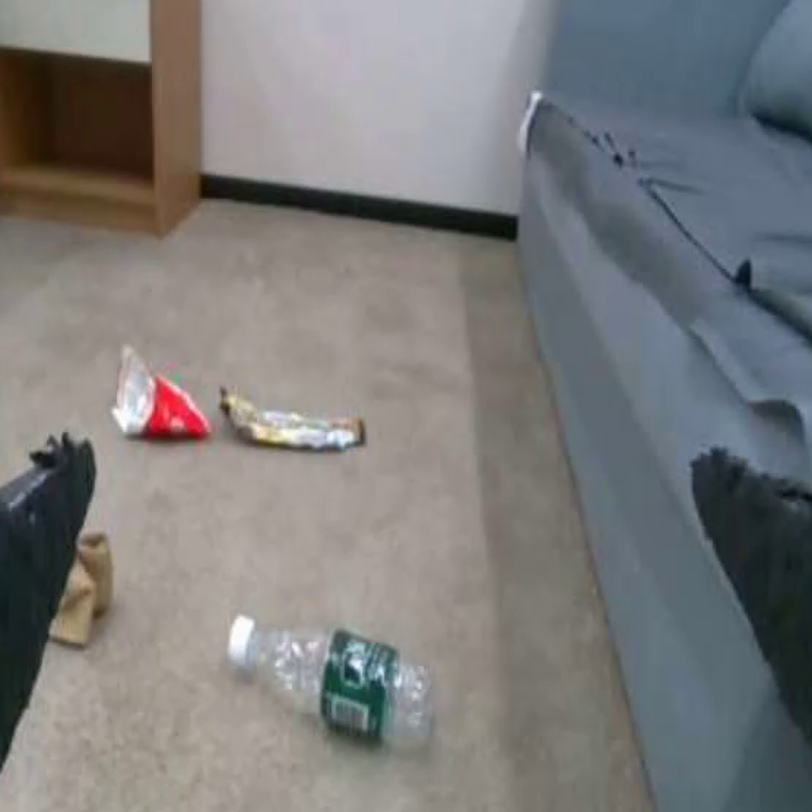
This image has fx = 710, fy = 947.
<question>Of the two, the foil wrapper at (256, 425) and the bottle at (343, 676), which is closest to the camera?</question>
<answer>The bottle</answer>
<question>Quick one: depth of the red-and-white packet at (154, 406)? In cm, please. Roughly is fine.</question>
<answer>About 92cm</answer>
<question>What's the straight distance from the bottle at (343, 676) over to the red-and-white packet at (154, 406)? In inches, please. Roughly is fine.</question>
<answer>About 18in</answer>
